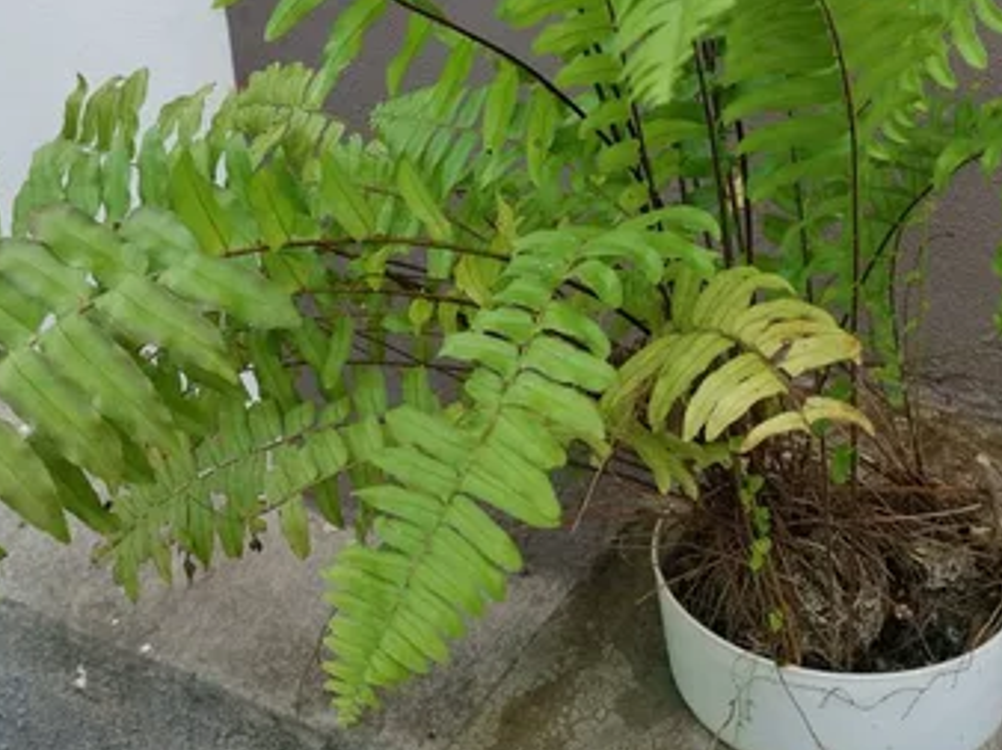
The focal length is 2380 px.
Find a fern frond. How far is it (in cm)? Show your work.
Position in the image: (481, 463)
Endpoints: (339, 707), (629, 226)
Apparent size = √((629 - 339)² + (707 - 226)²) = 562 px
Real size ≈ 27.0 cm
Depth = focal length × real size / apparent size = 2380 × 27.0 / 562 = 114.3 cm
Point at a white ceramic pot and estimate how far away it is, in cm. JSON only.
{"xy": [843, 704], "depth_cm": 127.9}
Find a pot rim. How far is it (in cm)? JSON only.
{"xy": [849, 677], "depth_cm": 127.3}
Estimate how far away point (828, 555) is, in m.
1.300
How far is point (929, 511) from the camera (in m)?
1.326
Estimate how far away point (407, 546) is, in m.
1.143
